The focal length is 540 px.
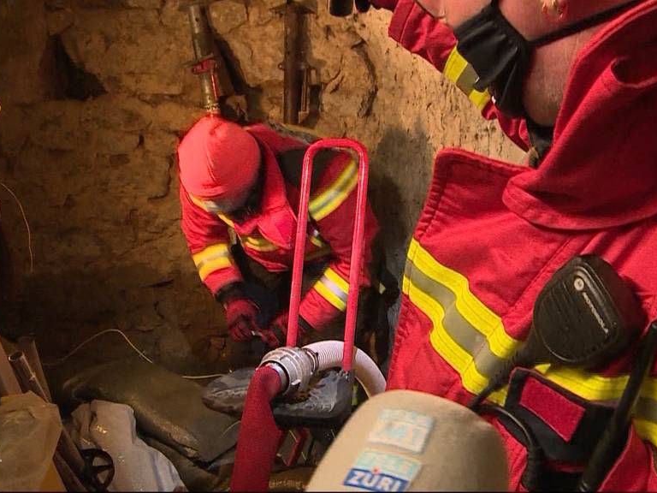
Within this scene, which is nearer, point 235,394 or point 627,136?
point 627,136

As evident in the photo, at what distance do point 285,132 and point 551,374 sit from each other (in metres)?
1.40

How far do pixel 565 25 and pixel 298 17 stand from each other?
1355 mm

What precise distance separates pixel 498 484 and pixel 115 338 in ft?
7.10

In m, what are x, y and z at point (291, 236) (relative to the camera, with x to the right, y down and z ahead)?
(-0.11, -0.03, 1.66)

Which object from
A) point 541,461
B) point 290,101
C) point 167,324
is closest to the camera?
point 541,461

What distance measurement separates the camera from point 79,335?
2.21 meters

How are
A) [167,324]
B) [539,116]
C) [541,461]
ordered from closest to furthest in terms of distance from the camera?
[541,461]
[539,116]
[167,324]

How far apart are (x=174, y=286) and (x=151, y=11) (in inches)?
42.0

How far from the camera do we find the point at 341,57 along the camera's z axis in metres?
1.87

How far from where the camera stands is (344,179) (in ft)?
5.26

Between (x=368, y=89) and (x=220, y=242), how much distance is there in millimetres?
752

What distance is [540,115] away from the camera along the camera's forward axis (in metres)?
0.75

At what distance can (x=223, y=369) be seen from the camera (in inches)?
91.5

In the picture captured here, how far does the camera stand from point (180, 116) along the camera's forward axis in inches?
78.0

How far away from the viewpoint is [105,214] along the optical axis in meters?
2.09

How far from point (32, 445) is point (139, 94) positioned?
1689 millimetres

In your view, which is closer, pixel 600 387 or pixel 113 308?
pixel 600 387

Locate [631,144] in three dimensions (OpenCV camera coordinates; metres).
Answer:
(0.35, -0.12, 0.64)

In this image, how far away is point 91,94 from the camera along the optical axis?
193cm

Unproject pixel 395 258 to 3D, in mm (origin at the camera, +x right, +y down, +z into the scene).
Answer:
(226, 42, 1858)

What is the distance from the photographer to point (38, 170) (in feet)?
6.42
